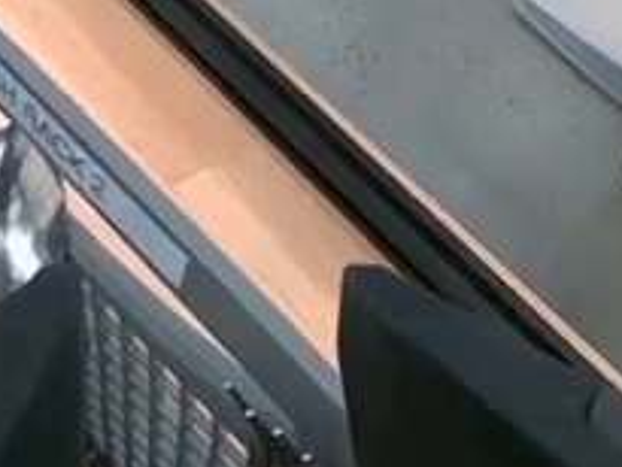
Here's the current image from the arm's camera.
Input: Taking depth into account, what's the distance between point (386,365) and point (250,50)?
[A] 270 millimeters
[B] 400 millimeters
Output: [B]
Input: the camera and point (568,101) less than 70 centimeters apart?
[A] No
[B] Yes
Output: [A]
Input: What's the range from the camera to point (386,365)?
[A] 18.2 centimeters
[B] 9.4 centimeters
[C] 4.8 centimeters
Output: [B]
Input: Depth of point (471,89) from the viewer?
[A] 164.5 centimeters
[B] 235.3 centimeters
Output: [A]
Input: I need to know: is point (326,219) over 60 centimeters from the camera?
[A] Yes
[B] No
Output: [B]
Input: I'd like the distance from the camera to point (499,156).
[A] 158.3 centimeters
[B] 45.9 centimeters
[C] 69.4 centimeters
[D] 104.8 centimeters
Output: [A]
